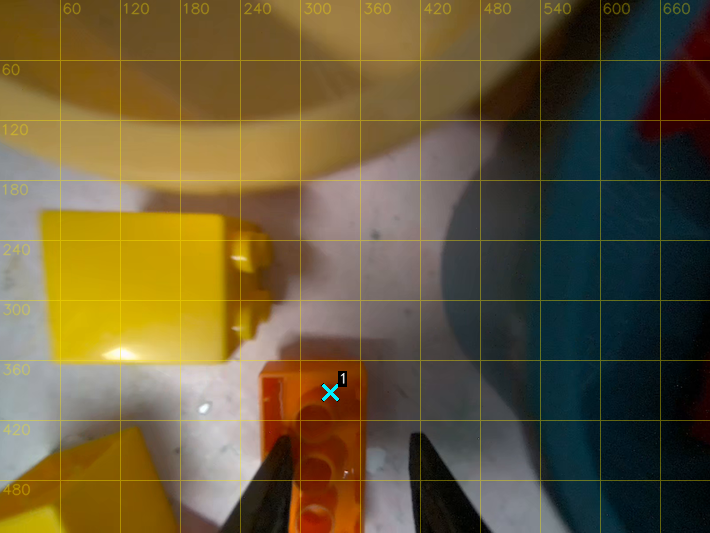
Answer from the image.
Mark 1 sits 2 centimetres from the gripper's fingertips.
